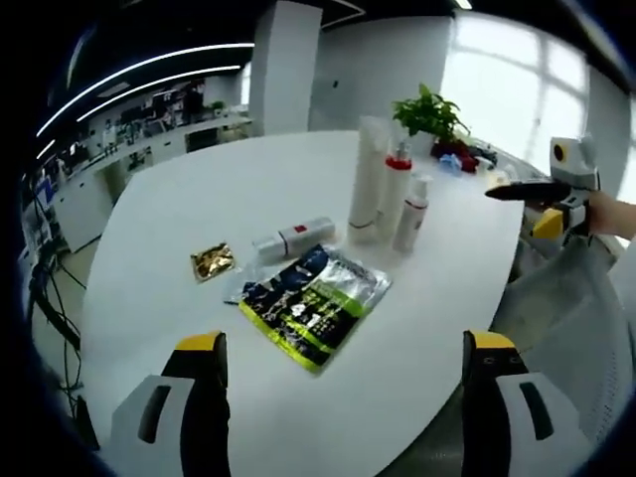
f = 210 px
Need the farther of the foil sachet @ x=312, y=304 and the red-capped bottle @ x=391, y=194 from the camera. The red-capped bottle
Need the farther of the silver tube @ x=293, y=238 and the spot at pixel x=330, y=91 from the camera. The spot at pixel x=330, y=91
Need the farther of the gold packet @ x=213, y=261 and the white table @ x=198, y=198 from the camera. The white table
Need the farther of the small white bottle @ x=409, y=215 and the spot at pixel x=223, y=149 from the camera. The spot at pixel x=223, y=149
